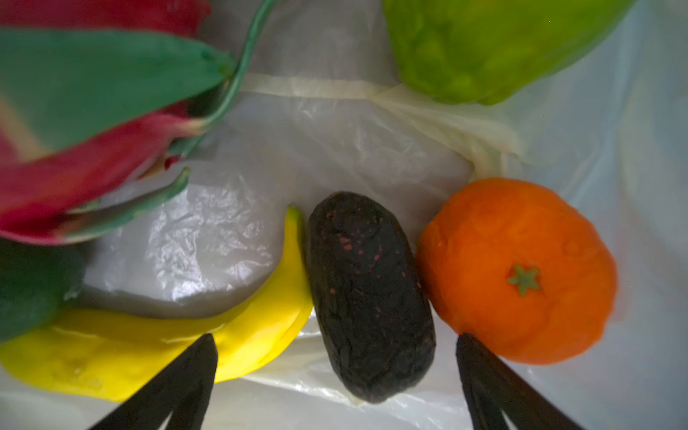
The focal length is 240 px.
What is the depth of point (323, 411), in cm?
16.5
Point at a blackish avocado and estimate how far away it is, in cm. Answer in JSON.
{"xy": [368, 297], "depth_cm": 9.4}
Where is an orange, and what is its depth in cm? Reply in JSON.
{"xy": [521, 271], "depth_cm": 8.7}
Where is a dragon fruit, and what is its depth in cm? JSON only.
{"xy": [74, 178], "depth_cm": 6.4}
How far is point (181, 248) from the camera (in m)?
0.13
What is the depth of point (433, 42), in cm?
7.9
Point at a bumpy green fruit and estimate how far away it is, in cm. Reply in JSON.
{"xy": [484, 48], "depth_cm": 7.1}
